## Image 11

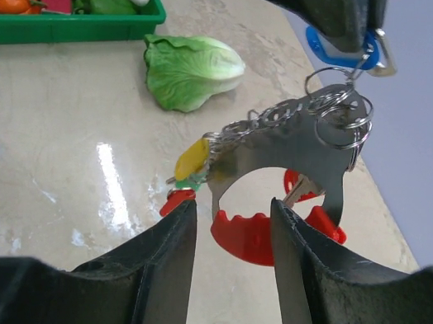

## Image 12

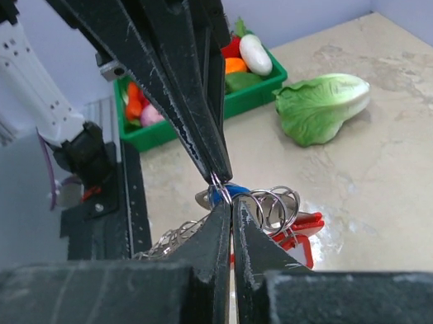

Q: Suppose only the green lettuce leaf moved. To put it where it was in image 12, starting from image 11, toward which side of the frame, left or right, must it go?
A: Right.
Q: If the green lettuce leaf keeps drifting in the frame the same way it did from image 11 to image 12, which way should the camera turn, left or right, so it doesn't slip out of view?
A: Right.
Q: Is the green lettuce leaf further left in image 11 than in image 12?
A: Yes.
